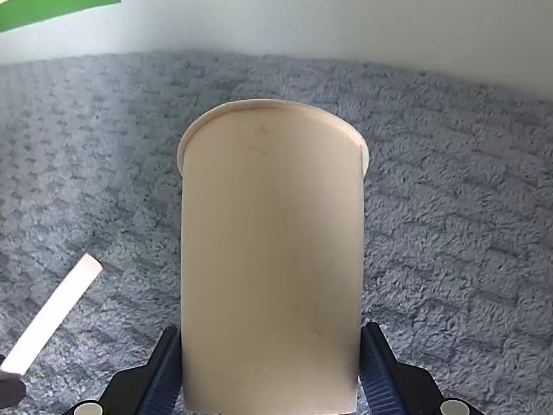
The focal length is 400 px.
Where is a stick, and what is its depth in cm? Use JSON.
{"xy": [52, 314], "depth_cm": 17.6}
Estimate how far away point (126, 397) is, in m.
0.081
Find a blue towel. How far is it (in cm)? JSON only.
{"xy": [525, 237], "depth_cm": 18.1}
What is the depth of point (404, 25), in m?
0.241
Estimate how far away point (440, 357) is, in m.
0.164
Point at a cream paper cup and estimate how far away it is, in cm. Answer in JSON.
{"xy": [270, 256], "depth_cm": 10.4}
